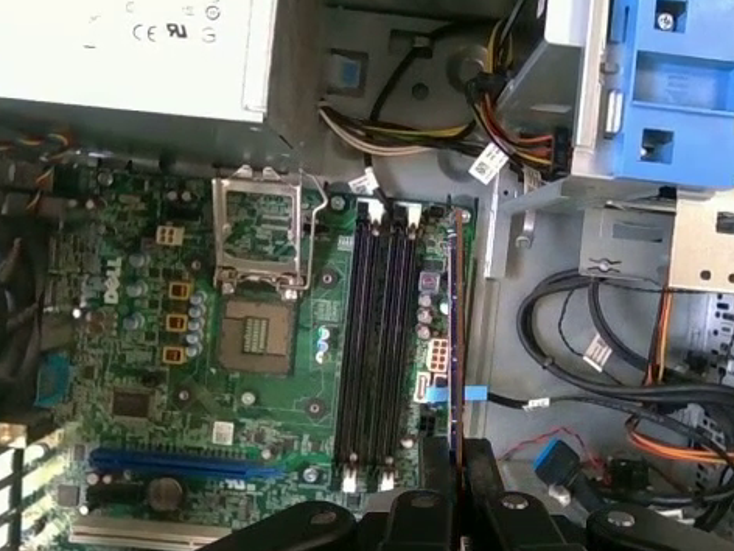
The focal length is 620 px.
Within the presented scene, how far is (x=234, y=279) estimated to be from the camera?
0.351 metres

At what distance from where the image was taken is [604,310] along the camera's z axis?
356mm

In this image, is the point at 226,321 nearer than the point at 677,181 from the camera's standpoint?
No

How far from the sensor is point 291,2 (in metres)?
0.230

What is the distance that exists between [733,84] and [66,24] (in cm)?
22.5

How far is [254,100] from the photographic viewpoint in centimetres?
21.0

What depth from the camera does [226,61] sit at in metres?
0.210

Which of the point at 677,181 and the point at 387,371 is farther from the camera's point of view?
the point at 387,371

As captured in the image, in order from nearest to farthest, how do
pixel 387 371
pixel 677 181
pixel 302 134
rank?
pixel 677 181 < pixel 302 134 < pixel 387 371

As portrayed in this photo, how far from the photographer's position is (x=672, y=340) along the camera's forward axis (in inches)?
14.23

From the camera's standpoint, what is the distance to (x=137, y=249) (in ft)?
1.170

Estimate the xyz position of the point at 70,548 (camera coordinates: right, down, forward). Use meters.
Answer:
(-0.170, 0.157, 0.367)

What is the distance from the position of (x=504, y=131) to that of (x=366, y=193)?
0.086m

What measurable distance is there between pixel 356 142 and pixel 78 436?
231mm

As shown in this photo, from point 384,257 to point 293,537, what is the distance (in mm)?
253

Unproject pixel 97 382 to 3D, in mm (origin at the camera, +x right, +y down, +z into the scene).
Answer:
(-153, 61, 362)

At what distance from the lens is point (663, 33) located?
19.2 centimetres
